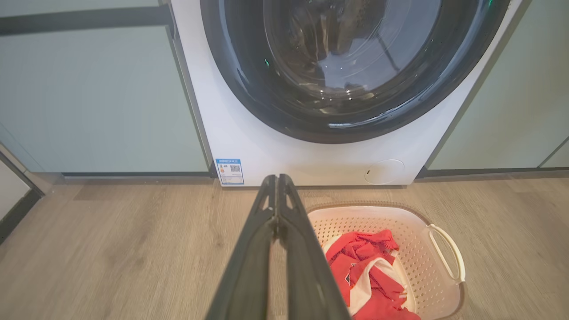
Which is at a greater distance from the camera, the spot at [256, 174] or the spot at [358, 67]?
The spot at [256, 174]

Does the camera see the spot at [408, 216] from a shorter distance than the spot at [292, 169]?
Yes

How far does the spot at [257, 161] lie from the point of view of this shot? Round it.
23 inches

